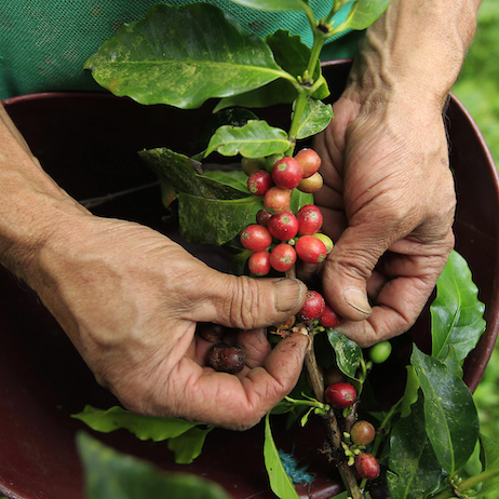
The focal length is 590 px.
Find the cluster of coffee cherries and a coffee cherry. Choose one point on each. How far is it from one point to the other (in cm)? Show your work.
Cluster of coffee cherries: pixel (288, 226), depth ≈ 25.0 cm
Coffee cherry: pixel (226, 358), depth ≈ 26.4 cm
Offset in the image plane ≈ 6.4 cm
Depth offset = 26.4 − 25.0 = 1.4 cm
Straight-line distance = √(offset in the image plane² + depth offset²) = √(6.4² + 1.4²) = 6.6 cm
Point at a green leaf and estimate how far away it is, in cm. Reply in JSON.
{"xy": [183, 57], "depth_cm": 25.2}
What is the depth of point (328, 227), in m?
0.32
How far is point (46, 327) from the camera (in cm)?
33.3
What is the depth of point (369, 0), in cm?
23.5
